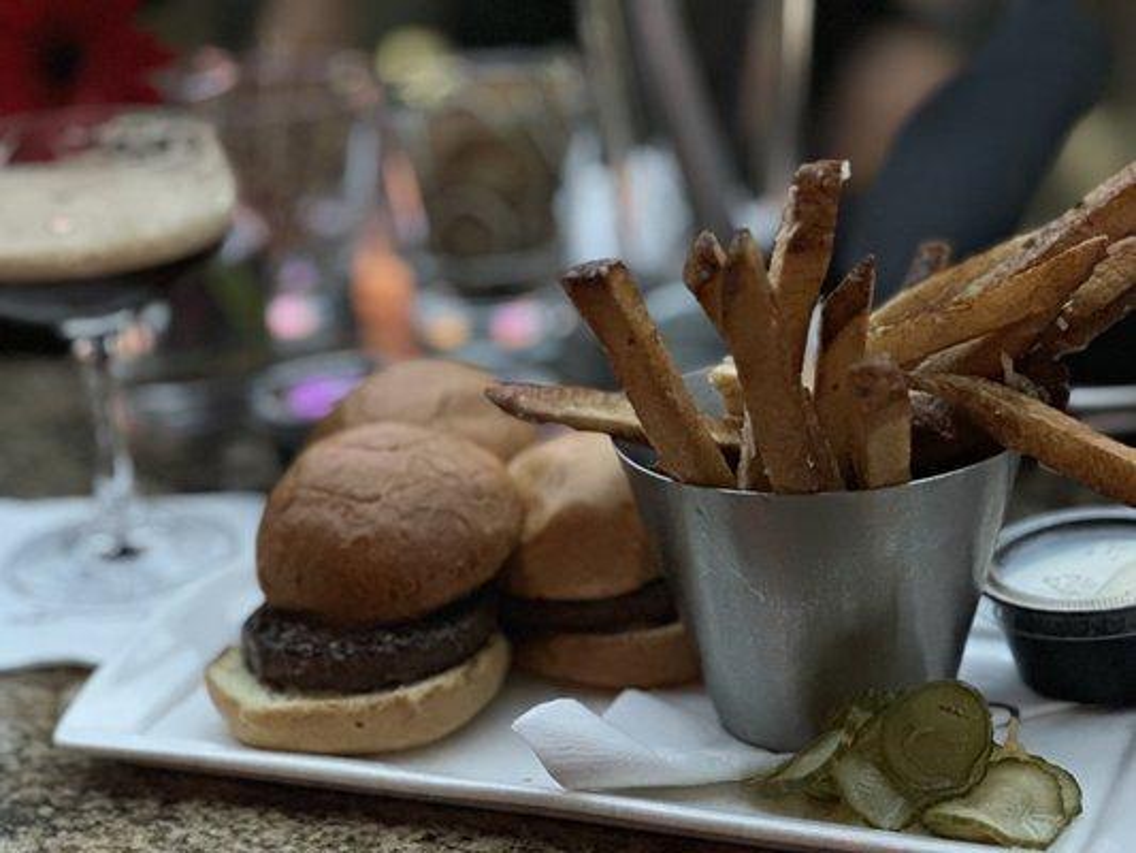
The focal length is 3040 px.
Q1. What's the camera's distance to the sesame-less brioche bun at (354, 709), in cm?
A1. 72.2 centimetres

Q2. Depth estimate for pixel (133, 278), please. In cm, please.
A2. 87.2 centimetres

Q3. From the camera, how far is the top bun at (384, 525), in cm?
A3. 74.4 centimetres

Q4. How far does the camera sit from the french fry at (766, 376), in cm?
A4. 65.3 centimetres

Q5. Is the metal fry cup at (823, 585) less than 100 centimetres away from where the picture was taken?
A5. yep

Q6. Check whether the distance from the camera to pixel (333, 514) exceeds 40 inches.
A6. nope

